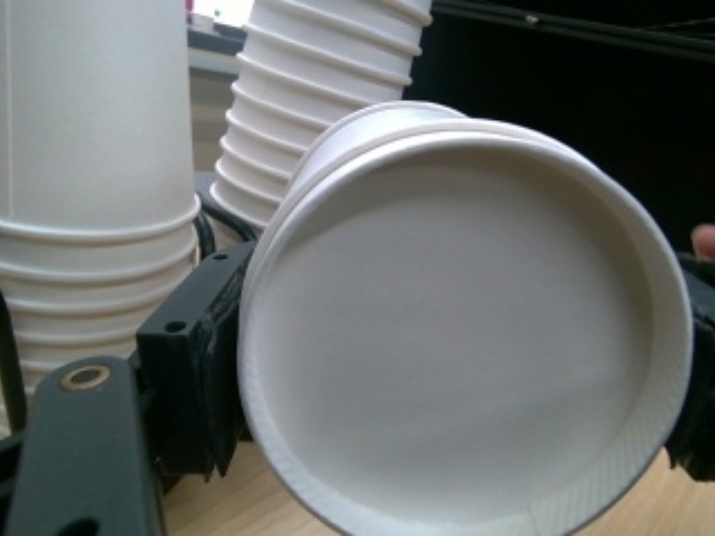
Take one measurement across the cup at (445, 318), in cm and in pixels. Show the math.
Real size ~ 6.8 cm
Edge pixels: (242, 318), (691, 318)
Apparent size = 691 - 242 = 449 px
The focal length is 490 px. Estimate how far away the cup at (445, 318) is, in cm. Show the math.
Depth = focal length * real size / apparent size = 490 * 6.8 / 449 = 7.4 cm
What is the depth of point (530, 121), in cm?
127.1
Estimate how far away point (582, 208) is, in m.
0.07
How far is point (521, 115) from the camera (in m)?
1.28
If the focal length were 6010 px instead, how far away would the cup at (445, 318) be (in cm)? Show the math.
Depth = focal length * real size / apparent size = 6010 * 6.8 / 449 = 91.0 cm
